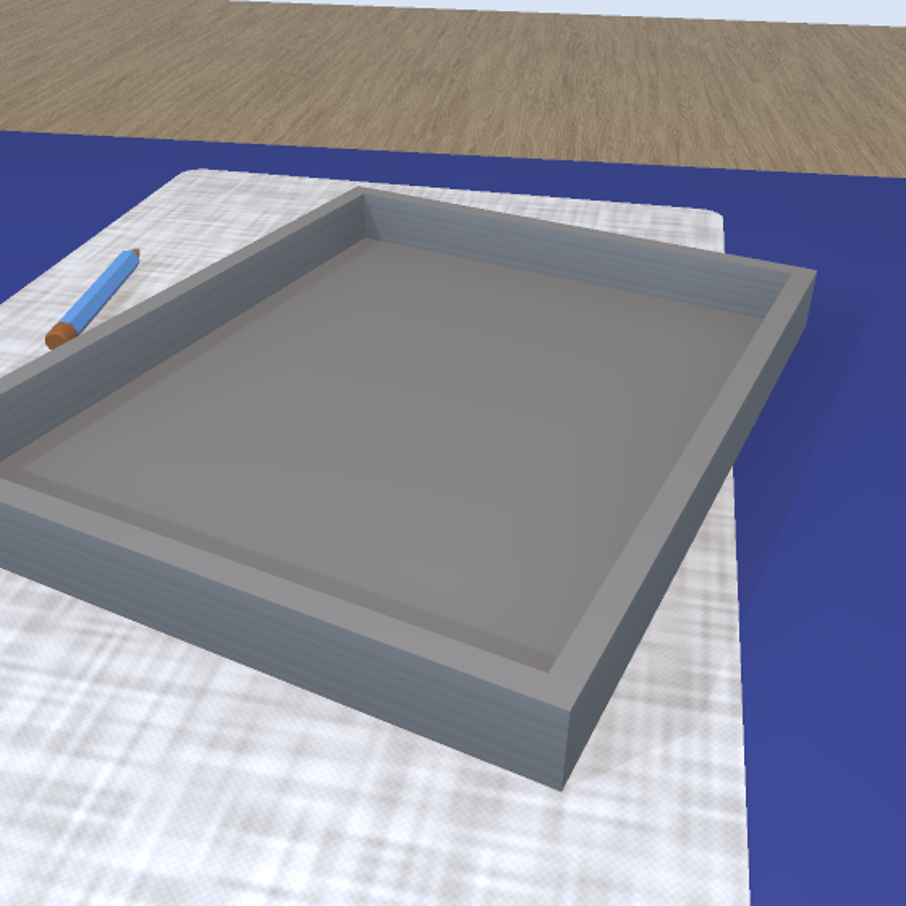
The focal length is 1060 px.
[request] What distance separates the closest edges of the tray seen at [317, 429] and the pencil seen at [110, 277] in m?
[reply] 0.029
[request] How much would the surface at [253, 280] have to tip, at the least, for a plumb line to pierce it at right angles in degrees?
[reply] 90
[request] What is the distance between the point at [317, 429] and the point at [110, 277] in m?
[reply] 0.139
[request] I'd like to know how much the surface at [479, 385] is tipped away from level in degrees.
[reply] 0
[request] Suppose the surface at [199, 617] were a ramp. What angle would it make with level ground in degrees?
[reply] 90
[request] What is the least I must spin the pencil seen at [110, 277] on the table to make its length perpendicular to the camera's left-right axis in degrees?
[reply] 4
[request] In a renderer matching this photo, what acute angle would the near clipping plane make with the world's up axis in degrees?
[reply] 32
